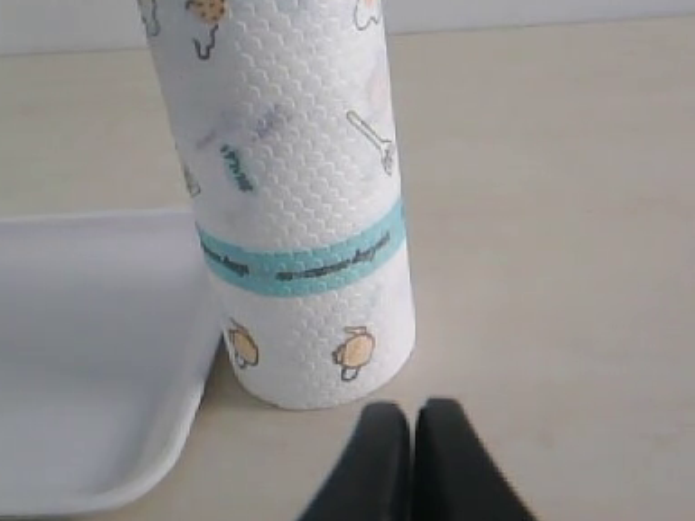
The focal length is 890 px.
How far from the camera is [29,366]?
415 millimetres

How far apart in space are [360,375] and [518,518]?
27.5cm

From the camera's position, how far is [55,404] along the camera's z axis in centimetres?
39.2

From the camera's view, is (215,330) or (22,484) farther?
(215,330)

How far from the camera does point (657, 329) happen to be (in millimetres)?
374

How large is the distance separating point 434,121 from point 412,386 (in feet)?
0.766

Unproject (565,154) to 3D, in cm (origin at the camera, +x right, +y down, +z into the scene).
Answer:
(12.5, -6.1, 49.9)

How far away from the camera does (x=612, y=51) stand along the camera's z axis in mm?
602

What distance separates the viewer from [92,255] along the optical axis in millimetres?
478

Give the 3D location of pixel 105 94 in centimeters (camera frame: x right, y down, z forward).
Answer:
(-17.2, -11.9, 65.0)

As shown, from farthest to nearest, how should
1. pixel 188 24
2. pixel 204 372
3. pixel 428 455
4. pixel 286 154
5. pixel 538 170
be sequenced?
1. pixel 538 170
2. pixel 204 372
3. pixel 286 154
4. pixel 188 24
5. pixel 428 455

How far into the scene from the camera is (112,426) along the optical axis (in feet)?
1.237

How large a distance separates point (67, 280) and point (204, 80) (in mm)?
211

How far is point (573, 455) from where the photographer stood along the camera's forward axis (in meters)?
0.327

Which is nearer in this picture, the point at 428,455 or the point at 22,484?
the point at 428,455

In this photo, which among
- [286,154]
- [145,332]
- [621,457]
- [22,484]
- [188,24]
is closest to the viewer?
[188,24]

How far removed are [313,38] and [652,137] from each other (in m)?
0.288

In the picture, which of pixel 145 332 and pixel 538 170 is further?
pixel 538 170

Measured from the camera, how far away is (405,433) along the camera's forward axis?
107mm

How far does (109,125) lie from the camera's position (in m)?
0.608

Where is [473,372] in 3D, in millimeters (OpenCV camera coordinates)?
(53, 47, 371)

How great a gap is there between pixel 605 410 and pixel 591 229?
12.2 centimetres

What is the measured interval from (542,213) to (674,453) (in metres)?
0.165
